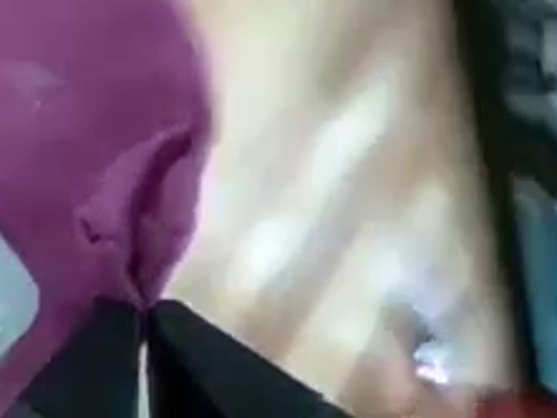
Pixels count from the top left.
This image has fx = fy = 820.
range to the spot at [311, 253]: 31 cm
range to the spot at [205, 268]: 25 cm
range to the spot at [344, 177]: 33 cm
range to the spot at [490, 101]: 44 cm
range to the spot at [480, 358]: 50 cm
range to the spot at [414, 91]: 39 cm
